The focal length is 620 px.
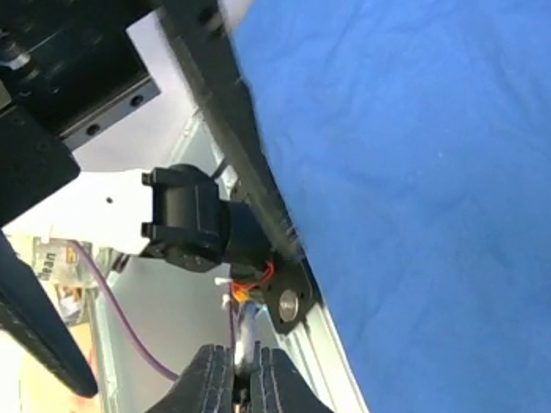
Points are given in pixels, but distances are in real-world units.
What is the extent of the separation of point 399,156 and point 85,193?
25.9 centimetres

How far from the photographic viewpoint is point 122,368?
93.5 centimetres

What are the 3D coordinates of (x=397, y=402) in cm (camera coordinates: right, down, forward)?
(9.1, 14.6, 45.5)

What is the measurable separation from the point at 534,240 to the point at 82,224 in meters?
0.348

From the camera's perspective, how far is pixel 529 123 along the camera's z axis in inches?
15.88

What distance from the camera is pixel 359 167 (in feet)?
1.765

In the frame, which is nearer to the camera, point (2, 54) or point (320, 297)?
point (2, 54)

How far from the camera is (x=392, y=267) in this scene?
0.484 metres

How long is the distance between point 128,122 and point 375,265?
1.592 feet

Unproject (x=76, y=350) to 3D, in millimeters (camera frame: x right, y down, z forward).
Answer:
(-70, 50, 210)

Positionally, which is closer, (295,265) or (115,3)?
(115,3)

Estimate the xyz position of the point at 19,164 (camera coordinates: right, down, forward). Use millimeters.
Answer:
(-91, -15, 218)

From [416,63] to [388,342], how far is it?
0.715 ft

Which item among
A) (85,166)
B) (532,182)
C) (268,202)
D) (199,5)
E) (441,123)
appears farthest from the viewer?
(85,166)

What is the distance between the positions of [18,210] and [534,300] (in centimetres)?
29.8

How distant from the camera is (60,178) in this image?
0.234 meters

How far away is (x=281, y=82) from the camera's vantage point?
673 millimetres

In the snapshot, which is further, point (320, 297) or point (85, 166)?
point (85, 166)

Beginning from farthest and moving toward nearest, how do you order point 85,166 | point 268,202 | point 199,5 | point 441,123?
1. point 85,166
2. point 441,123
3. point 268,202
4. point 199,5

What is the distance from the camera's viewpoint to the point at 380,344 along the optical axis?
0.481 meters

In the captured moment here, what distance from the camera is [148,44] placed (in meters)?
0.791

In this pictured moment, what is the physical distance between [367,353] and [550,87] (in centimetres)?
23.3

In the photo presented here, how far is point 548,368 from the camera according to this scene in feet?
1.183
